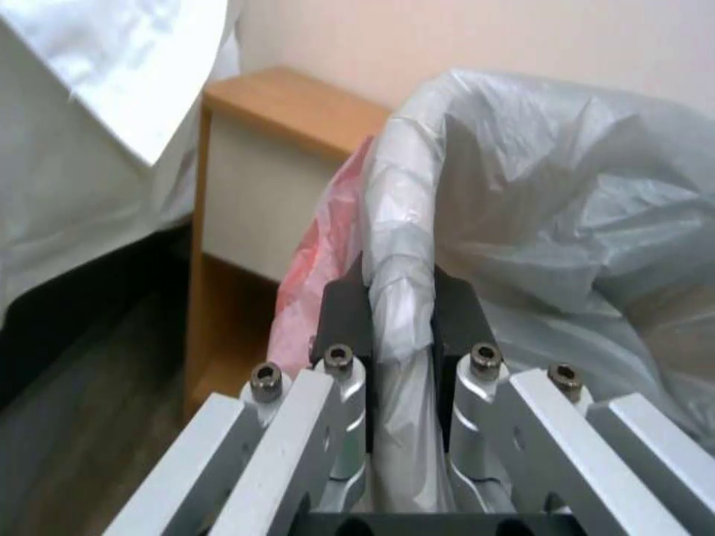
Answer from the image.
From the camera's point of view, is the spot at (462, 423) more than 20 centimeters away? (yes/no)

No

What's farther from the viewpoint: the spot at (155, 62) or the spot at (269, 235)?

spot at (269, 235)

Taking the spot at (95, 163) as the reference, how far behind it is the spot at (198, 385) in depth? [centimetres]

31.8

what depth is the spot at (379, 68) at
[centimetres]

69.2

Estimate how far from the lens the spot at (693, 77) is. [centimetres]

62.3

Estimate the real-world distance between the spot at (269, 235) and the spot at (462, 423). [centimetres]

40.9

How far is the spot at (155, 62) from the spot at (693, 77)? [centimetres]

82.4

